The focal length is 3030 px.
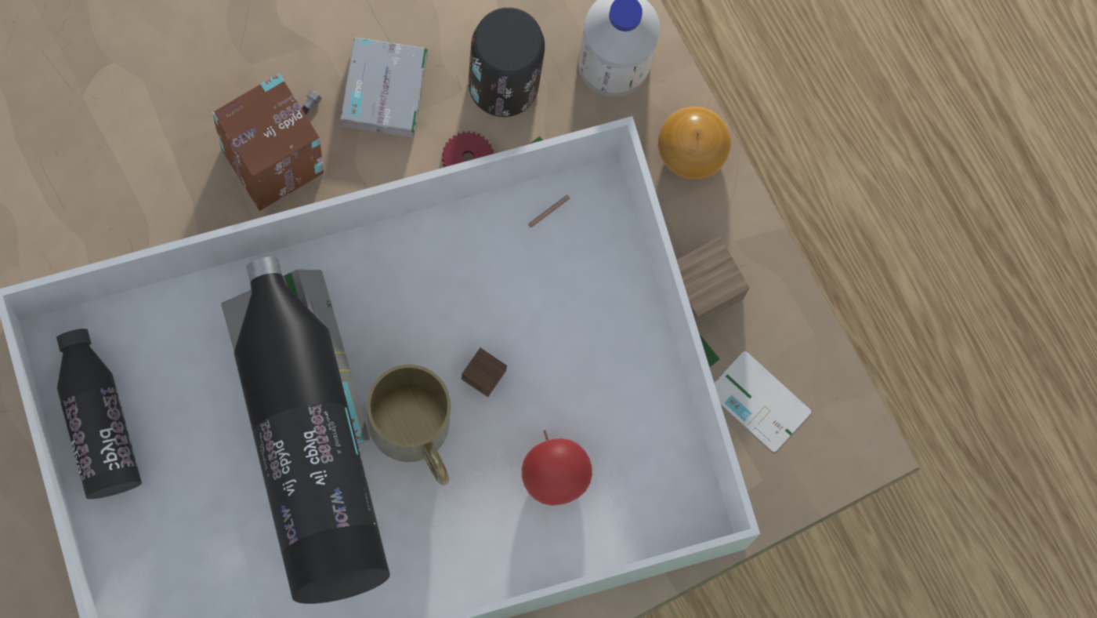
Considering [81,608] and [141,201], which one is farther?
[141,201]

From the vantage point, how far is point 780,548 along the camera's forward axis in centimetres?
349.7

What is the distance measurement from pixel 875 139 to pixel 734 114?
0.170 meters

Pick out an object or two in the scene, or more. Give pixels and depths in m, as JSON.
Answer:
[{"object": "card", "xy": [760, 401], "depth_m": 2.853}]

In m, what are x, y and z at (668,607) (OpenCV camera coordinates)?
(0.138, 0.342, 3.478)

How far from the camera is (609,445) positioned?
9.306 feet

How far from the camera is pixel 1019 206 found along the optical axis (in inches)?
141.31

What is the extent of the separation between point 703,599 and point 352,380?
2.728 ft

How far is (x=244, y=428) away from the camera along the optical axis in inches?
111.17

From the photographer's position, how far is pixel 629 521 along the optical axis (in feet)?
9.263

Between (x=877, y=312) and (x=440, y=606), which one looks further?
(x=877, y=312)

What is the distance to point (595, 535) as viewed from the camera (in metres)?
2.819

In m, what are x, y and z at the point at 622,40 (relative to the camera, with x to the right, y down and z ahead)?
(0.068, -0.246, 2.772)

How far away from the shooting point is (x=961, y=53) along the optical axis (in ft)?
11.886

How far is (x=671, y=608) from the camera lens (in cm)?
347.8

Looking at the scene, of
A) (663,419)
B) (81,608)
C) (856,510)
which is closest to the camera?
(81,608)

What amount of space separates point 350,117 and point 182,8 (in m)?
0.200

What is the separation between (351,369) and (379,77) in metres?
0.279
